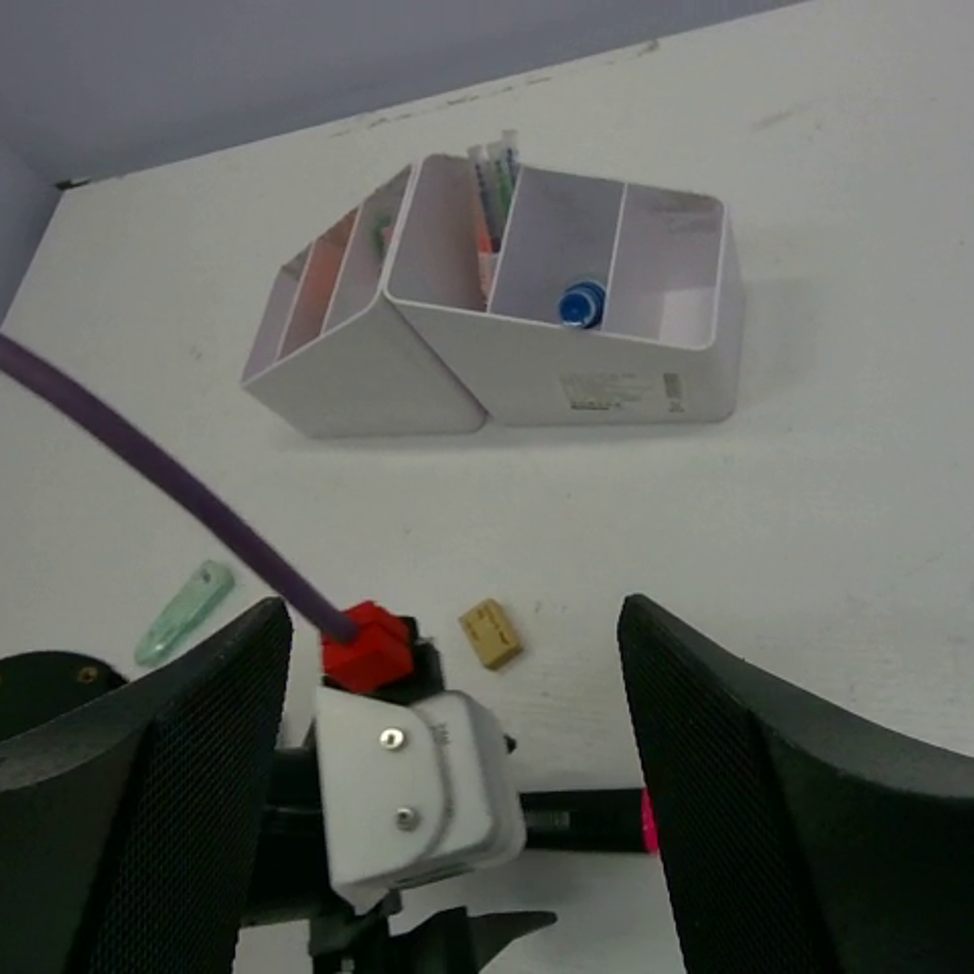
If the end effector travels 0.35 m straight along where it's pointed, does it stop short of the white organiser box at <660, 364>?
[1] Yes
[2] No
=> [2] No
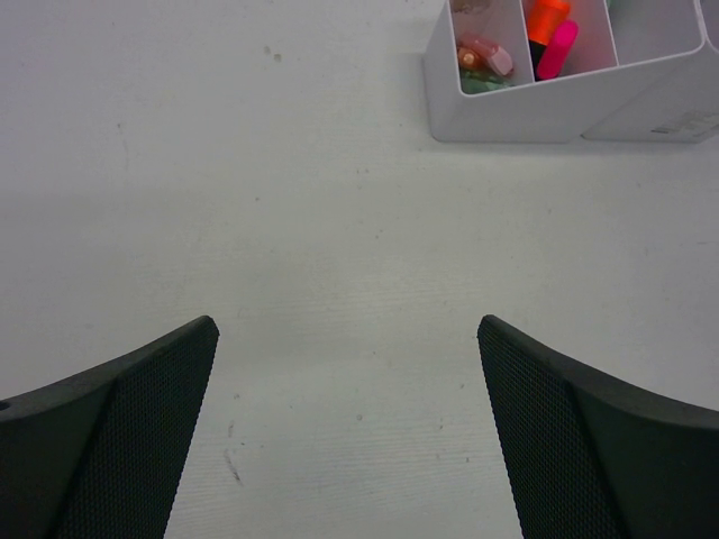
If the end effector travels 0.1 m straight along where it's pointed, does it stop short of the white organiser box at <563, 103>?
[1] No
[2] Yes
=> [2] Yes
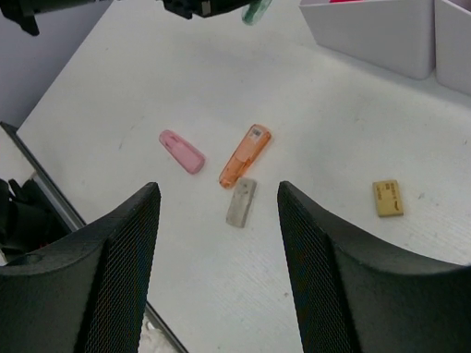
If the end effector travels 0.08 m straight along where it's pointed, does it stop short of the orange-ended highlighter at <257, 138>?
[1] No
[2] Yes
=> [2] Yes
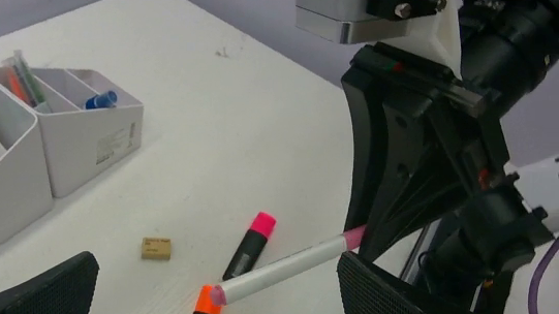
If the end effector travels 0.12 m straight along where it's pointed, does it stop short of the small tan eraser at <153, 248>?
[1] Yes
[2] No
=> [1] Yes
